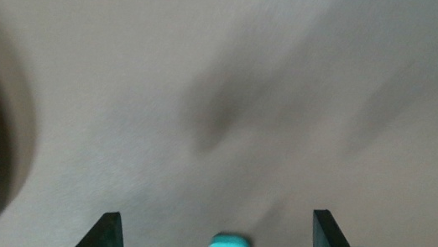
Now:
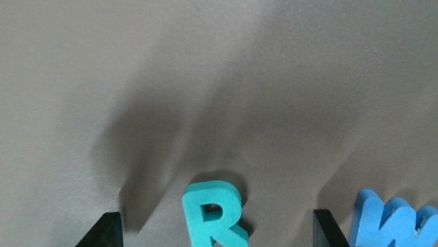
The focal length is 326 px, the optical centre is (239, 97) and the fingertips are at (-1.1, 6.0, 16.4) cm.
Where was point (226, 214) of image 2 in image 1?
out of view
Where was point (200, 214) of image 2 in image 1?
out of view
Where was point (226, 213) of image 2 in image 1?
out of view
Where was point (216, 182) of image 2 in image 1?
[233, 239]
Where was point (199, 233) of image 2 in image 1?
out of view
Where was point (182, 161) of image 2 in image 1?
[209, 215]
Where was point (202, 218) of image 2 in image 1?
out of view
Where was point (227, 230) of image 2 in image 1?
out of view
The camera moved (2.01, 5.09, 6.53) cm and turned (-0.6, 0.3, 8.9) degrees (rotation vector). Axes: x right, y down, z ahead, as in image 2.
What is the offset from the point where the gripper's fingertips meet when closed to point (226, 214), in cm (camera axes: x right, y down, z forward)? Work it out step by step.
Match in image 1: out of view, so can't triangulate
Depth by eye ≈ 14.5 cm
Right of the camera = (x − centre x) × depth / focal length = (226 − 239) × 14.5 / 326 = -0.6 cm
Down from the camera = (y − centre y) × depth / focal length = (214 − 97) × 14.5 / 326 = 5.2 cm
Offset = (right, down, depth) − fingertips = (-0.6, 5.2, 14.5) − (-1.1, 6.0, 16.4) = (0.5, -0.8, -1.9) cm
Between the fingers? yes
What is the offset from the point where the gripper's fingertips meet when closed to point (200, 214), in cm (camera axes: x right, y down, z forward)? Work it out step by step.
Match in image 1: out of view, so can't triangulate
Depth by eye ≈ 14.5 cm
Right of the camera = (x − centre x) × depth / focal length = (200 − 239) × 14.5 / 326 = -1.7 cm
Down from the camera = (y − centre y) × depth / focal length = (214 − 97) × 14.5 / 326 = 5.2 cm
Offset = (right, down, depth) − fingertips = (-1.7, 5.2, 14.5) − (-1.1, 6.0, 16.4) = (-0.6, -0.8, -1.9) cm
Between the fingers? yes
